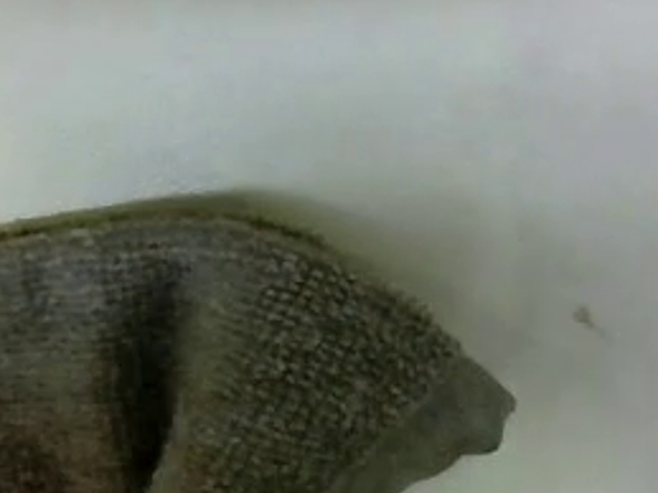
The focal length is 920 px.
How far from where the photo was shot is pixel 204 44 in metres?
0.135

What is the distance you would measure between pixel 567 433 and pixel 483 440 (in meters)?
0.016

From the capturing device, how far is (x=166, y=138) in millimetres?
137

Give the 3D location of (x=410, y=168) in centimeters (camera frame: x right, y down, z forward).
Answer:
(1.2, -1.2, 14.0)

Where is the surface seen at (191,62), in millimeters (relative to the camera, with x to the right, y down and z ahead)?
(-20, -28, 135)

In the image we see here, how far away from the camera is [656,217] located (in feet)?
0.473

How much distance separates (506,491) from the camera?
153 mm

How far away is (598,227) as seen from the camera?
144mm

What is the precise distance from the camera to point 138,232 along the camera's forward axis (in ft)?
0.438

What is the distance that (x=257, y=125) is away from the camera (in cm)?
13.8

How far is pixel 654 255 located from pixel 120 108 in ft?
0.286

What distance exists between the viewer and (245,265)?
131mm

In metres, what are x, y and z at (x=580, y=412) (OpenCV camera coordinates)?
(0.043, 0.027, 0.150)

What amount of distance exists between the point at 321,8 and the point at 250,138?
0.073 ft

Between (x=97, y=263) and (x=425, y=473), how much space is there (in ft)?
0.201

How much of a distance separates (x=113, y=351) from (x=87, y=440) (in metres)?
0.016

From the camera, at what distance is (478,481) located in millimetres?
152

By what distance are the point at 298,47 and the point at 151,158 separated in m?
0.028
